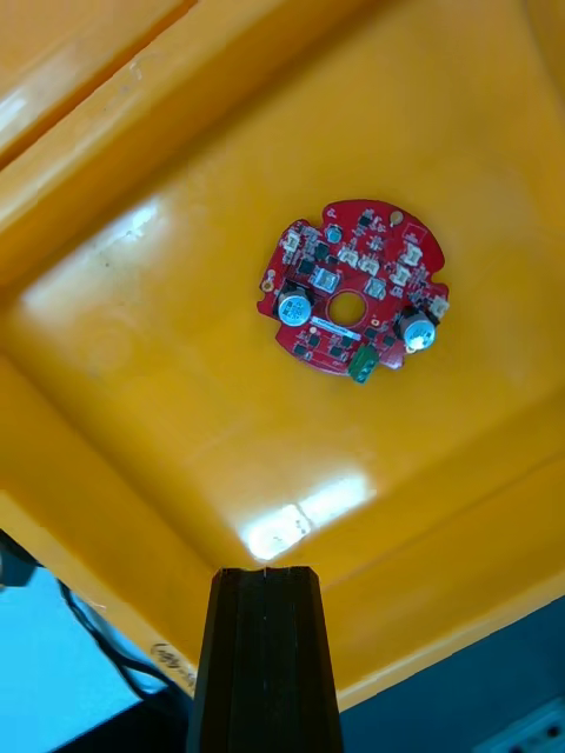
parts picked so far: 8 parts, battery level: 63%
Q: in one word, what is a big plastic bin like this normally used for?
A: storage
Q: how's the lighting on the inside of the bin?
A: it's bright enough to see, with some shiny glare spots reflecting off the plastic.
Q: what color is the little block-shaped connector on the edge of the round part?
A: green
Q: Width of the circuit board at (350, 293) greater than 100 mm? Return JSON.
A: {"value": false}
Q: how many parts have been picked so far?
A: 8 parts
